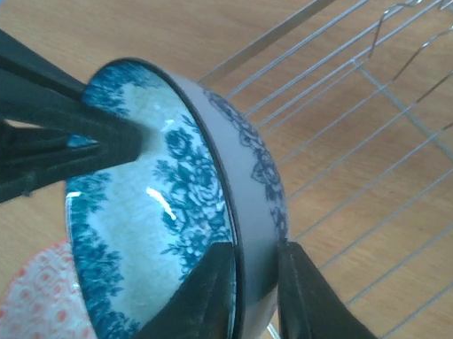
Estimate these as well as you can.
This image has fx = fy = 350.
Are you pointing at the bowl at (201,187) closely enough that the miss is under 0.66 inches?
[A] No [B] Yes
A
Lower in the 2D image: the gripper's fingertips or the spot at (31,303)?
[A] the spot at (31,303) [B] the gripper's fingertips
A
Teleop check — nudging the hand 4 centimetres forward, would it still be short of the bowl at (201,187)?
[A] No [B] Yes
B
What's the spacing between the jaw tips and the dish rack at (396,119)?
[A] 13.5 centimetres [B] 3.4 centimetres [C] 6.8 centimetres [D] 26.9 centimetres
D
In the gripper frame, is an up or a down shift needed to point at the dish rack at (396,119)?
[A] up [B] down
B
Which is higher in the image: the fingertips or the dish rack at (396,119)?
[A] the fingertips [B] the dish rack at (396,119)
B
